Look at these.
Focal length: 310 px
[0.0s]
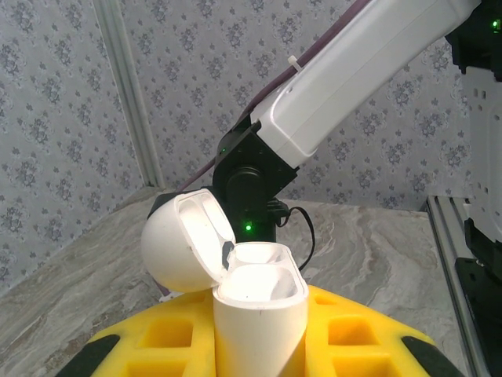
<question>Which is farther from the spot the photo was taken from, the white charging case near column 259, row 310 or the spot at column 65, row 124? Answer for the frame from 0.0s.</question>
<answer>spot at column 65, row 124</answer>
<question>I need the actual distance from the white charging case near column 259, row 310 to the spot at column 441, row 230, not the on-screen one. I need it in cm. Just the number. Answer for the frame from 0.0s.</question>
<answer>63.2</answer>
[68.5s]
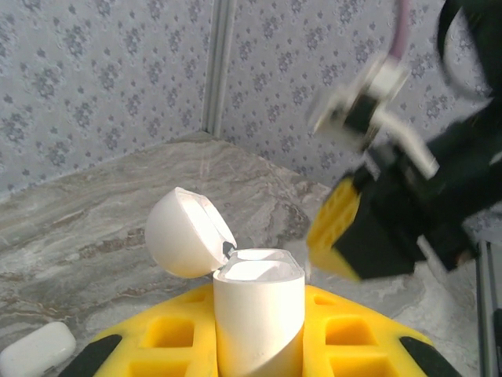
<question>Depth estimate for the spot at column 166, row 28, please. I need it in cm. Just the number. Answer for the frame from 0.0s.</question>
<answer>71.5</answer>
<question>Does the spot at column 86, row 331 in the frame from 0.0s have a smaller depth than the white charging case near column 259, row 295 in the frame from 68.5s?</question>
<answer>No</answer>
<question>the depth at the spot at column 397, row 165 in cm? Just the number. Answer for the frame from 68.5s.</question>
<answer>17.8</answer>
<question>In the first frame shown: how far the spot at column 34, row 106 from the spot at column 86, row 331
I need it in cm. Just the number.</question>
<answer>42.4</answer>
